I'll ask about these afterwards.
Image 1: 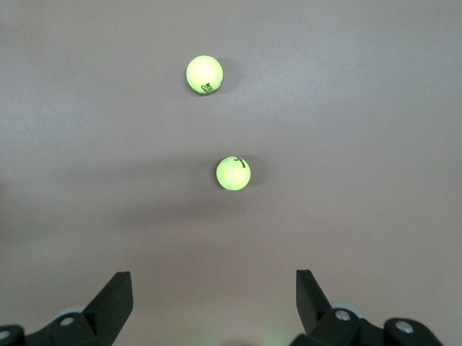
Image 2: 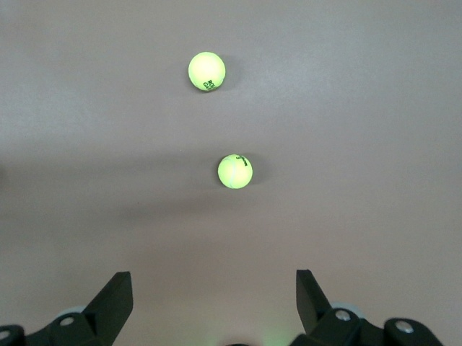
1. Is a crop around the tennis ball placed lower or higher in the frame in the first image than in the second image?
lower
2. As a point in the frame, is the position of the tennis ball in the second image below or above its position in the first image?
above
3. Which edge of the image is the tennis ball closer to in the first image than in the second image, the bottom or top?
bottom
